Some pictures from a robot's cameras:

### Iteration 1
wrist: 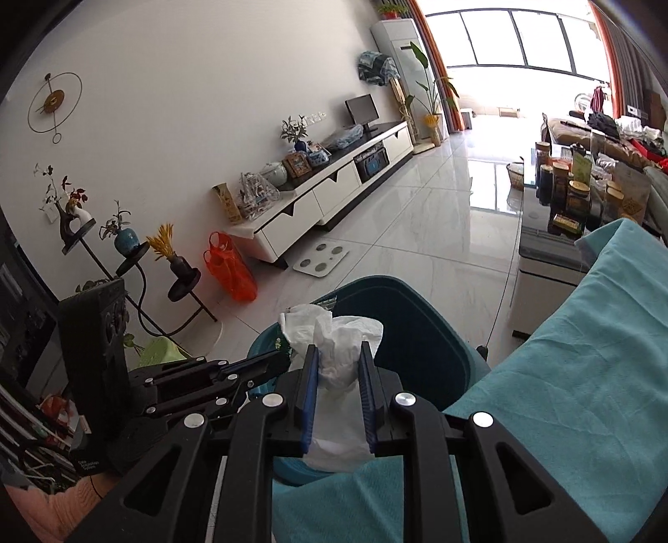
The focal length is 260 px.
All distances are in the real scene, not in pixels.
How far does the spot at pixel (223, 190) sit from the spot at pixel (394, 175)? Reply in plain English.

The spot at pixel (394, 175) and the spot at pixel (223, 190) are 154 centimetres apart.

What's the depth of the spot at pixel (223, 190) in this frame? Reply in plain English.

The spot at pixel (223, 190) has a depth from the camera of 141 centimetres.

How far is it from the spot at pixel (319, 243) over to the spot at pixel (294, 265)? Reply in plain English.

Between the spot at pixel (319, 243) and the spot at pixel (294, 265), the distance is 24 centimetres.

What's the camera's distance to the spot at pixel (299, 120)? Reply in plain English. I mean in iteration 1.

Along the camera's viewing axis, the spot at pixel (299, 120) is 167 centimetres out.

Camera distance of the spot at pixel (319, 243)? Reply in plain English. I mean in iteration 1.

The camera sees the spot at pixel (319, 243) at a depth of 172 centimetres.


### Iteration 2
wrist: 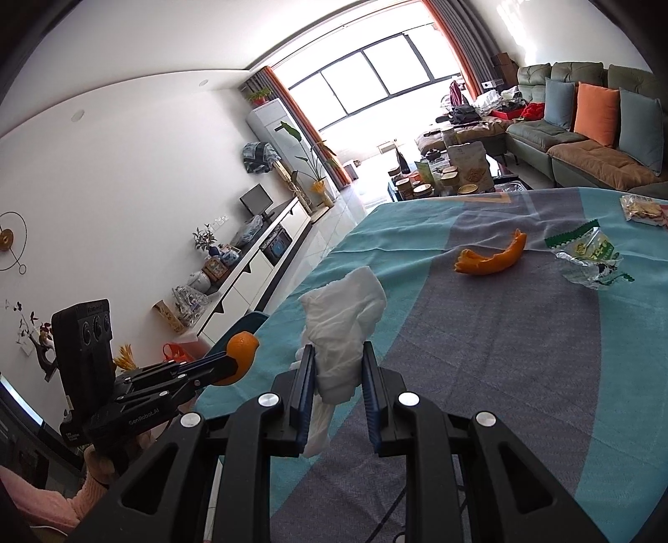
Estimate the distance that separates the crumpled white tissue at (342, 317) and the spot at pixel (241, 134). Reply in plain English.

The distance from the crumpled white tissue at (342, 317) to the spot at pixel (241, 134) is 358 centimetres.

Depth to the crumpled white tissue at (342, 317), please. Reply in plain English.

The distance between the camera and the crumpled white tissue at (342, 317) comes out to 11 centimetres.

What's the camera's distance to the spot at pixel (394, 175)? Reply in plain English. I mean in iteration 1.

In camera coordinates, the spot at pixel (394, 175) has a depth of 220 centimetres.

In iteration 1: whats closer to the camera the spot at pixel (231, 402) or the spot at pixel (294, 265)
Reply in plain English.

In the depth comparison of the spot at pixel (231, 402) and the spot at pixel (294, 265), the closer one is the spot at pixel (231, 402).

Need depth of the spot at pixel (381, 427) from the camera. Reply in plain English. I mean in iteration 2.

Measured from the camera, the spot at pixel (381, 427) is 7 centimetres away.

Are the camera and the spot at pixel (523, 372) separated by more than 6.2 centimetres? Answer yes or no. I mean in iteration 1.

Yes.

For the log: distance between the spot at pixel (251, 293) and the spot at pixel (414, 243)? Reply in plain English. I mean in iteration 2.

The 3D distance between the spot at pixel (251, 293) and the spot at pixel (414, 243) comes to 187 centimetres.

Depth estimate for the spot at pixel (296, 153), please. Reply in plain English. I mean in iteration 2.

The depth of the spot at pixel (296, 153) is 304 centimetres.

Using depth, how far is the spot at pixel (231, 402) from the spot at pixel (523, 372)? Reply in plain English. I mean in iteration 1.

The Euclidean distance from the spot at pixel (231, 402) to the spot at pixel (523, 372) measures 18 centimetres.

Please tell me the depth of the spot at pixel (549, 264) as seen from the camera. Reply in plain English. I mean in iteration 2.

The range from the camera to the spot at pixel (549, 264) is 17 centimetres.

